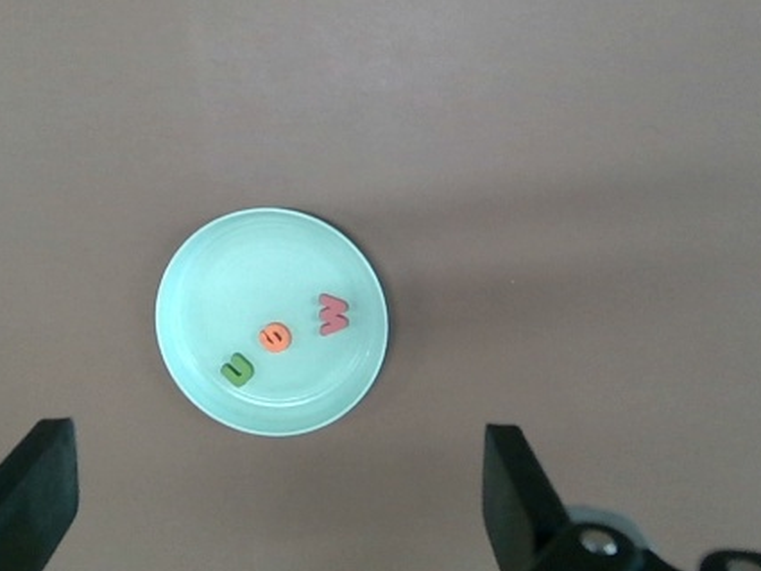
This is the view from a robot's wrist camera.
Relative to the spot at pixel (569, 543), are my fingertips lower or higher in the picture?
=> higher
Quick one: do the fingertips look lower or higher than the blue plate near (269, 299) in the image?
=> lower
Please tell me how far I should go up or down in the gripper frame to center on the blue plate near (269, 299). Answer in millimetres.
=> down by 90 mm
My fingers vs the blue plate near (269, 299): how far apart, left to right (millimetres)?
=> left by 40 mm
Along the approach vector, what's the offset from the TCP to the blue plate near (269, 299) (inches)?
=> 17.0 in
